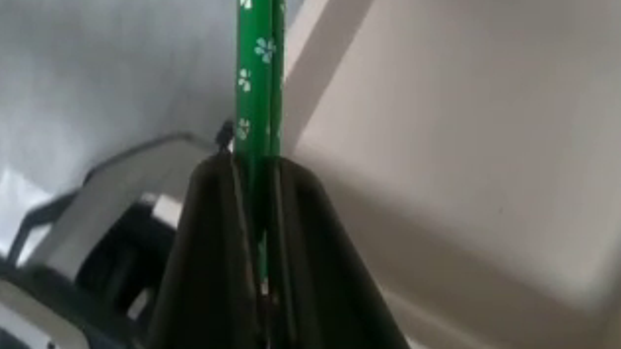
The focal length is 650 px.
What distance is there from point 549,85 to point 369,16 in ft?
0.595

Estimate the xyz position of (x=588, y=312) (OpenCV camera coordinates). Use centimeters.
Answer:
(24.9, 12.7, 63.3)

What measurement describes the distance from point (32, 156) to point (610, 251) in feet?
3.067

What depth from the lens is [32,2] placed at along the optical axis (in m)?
1.140

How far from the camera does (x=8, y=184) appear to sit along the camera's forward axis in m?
1.154

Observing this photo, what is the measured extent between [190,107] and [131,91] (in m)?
0.116

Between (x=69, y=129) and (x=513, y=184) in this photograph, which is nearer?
(x=513, y=184)

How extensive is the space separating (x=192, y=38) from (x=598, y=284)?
710 mm

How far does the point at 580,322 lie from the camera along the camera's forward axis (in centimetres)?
63.5

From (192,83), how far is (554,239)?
2.069 ft

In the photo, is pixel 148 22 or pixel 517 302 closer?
pixel 517 302

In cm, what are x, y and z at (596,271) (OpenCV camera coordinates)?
(25.5, 8.9, 63.5)

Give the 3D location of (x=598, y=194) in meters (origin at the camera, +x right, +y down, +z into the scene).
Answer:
(0.257, 0.019, 0.639)

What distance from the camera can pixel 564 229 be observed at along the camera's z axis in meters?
0.642

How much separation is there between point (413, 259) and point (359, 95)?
0.570 feet

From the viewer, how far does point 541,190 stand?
64.8 centimetres

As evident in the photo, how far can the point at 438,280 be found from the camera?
66.2 centimetres

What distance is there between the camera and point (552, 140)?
0.648m

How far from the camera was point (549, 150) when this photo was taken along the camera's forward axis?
648 mm

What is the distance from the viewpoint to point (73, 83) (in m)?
1.115

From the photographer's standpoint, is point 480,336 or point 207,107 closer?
point 480,336
